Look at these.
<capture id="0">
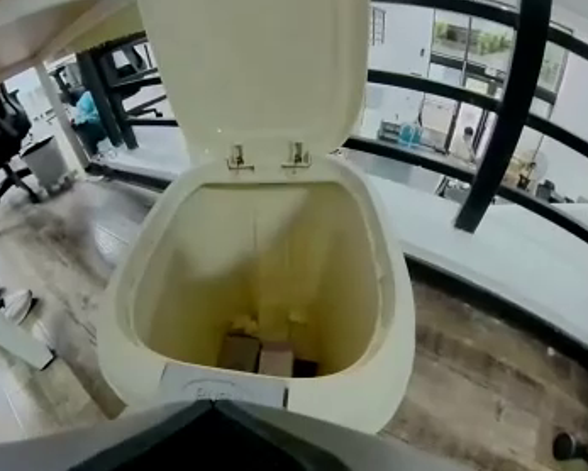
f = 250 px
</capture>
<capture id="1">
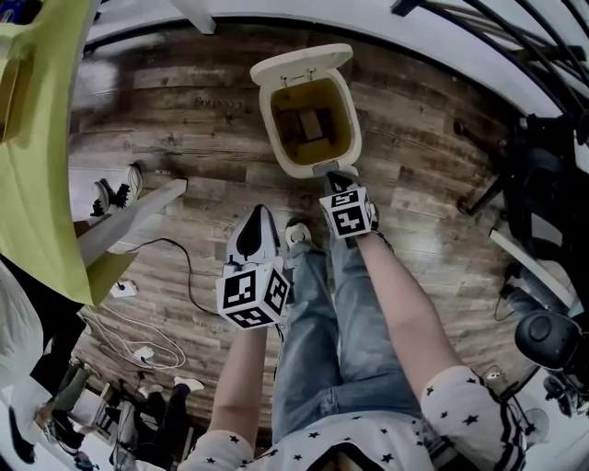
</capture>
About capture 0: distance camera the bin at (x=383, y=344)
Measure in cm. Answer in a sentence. The scene depth at the bin at (x=383, y=344) is 14.3 cm.
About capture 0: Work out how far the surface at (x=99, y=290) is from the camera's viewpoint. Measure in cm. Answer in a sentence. The depth of the surface at (x=99, y=290) is 59.2 cm.
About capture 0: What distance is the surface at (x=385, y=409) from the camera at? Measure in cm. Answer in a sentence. The distance from the camera to the surface at (x=385, y=409) is 13.1 cm.
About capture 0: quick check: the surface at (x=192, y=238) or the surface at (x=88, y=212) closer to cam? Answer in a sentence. In the depth comparison of the surface at (x=192, y=238) and the surface at (x=88, y=212), the closer one is the surface at (x=192, y=238).
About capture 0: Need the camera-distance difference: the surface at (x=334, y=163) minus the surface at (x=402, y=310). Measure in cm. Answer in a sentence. The range offset of the surface at (x=334, y=163) beyond the surface at (x=402, y=310) is 12.5 cm.
